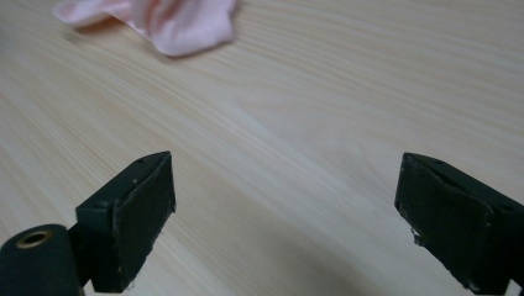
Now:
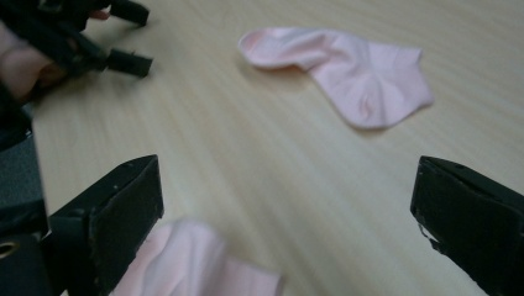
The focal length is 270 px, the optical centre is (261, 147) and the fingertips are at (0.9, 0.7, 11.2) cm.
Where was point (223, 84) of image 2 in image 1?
[50, 52]
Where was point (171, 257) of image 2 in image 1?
out of view
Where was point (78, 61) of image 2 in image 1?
out of view
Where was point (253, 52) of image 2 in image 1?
[72, 15]
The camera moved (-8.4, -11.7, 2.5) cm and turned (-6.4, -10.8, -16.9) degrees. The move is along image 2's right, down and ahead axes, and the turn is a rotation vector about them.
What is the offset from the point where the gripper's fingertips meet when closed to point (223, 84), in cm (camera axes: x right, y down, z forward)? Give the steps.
In image 1: (50, 52)
Lens distortion: small
Corrected for the turn = (50, 52) rotated by (6.4, 10.8, 16.9) degrees = (150, -19)
Shift in y = -19 - 84 = -103 px
Pixels from centre = -19 - 147 = -166 px
Depth = (focal length · move down - pixels from centre · move ahead) / shift = (270 · (-11.7) - (-166) · 2.5) / (-103) = (-3159 - (-415)) / (-103) = -2744 / (-103) = 26.6 cm
Right of the camera = (x - centre x) · depth / focal length = (223 - 261) · 26.6 / 270 = -3.7 cm
Down from the camera = (y - centre y) · depth / focal length = (84 - 147) · 26.6 / 270 = -6.2 cm
From the fingertips = (right, down, depth) - fingertips = (-3.7, -6.2, 26.6) - (0.9, 0.7, 11.2) = (-4.6, -6.9, 15.4) cm
Between the fingers? no
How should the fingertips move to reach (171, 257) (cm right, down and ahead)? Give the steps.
In image 1: out of view, so can't triangulate
Estimated depth ≈ 16.1 cm
Right of the camera = (x - centre x) · depth / focal length = (171 - 261) · 16.1 / 270 = -5.4 cm
Down from the camera = (y - centre y) · depth / focal length = (257 - 147) · 16.1 / 270 = 6.6 cm
From the fingertips = (right, down, depth) - fingertips = (-5.4, 6.6, 16.1) - (0.9, 0.7, 11.2) = (-6.3, 5.9, 4.9) cm
Between the fingers? no
